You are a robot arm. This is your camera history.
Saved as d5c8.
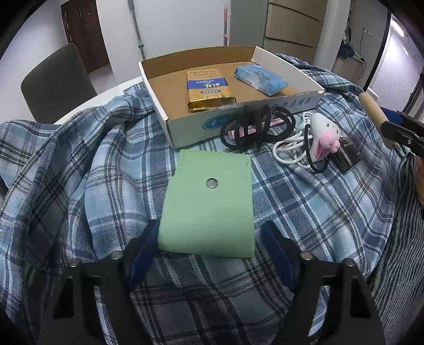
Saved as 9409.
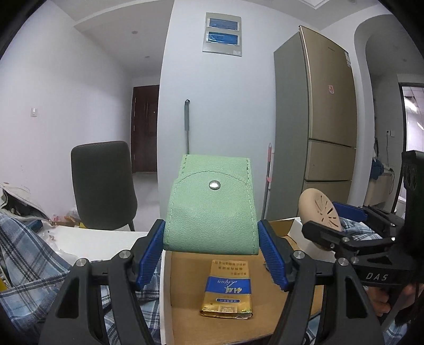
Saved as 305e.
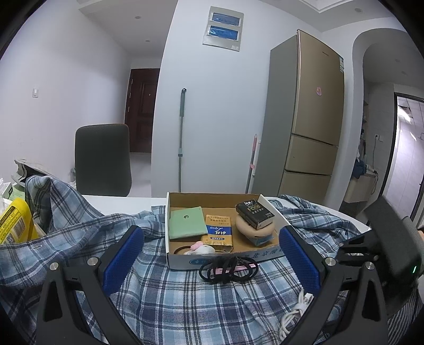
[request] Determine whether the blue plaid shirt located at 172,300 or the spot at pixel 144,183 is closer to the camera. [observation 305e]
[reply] blue plaid shirt located at 172,300
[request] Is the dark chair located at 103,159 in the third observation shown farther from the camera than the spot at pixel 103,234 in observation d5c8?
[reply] yes
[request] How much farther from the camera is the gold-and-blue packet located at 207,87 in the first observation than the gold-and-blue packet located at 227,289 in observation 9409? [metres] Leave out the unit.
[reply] 0.025
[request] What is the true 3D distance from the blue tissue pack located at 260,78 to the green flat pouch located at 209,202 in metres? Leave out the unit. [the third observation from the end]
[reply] 0.205
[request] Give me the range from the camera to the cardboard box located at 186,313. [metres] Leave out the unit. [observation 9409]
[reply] 0.139
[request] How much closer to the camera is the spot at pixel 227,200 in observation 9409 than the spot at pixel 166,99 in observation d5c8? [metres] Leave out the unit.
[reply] 0.075
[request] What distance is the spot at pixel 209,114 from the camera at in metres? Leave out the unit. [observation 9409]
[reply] 1.186
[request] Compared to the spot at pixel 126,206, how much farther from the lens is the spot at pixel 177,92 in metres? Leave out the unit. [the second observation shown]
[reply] 0.217
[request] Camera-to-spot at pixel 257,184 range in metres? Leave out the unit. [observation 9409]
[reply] 1.376
